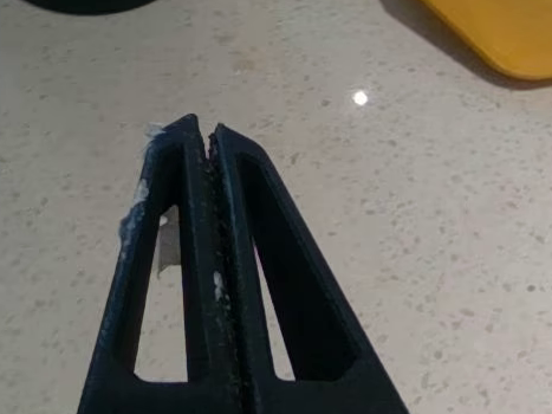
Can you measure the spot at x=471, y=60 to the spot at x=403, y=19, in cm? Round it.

4 centimetres

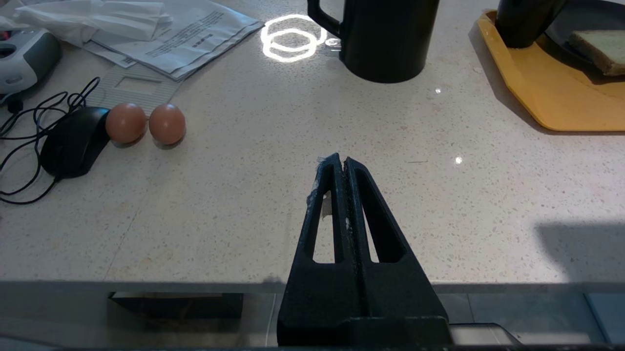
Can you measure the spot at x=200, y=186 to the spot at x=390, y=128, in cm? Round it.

25 centimetres

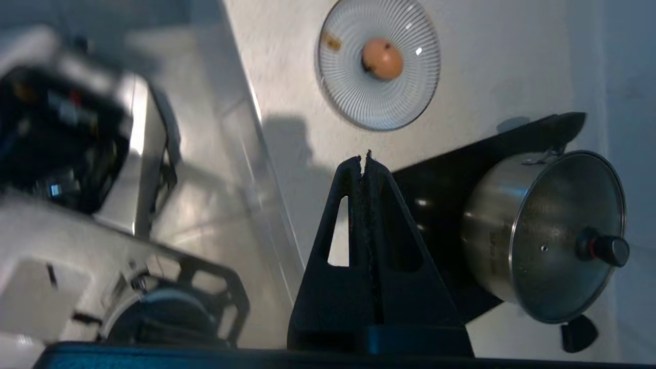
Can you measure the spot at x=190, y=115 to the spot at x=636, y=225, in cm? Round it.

123 centimetres

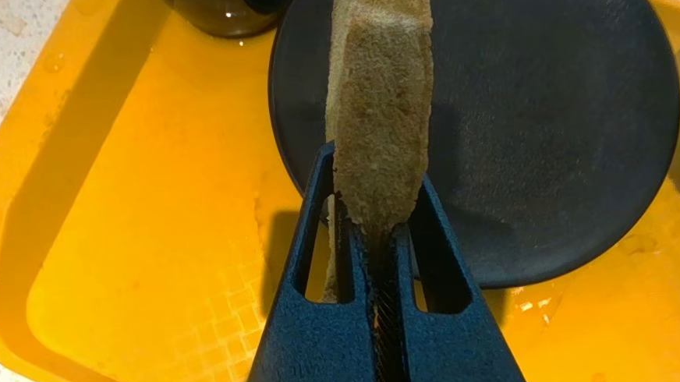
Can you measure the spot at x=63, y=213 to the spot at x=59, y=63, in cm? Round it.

8 centimetres

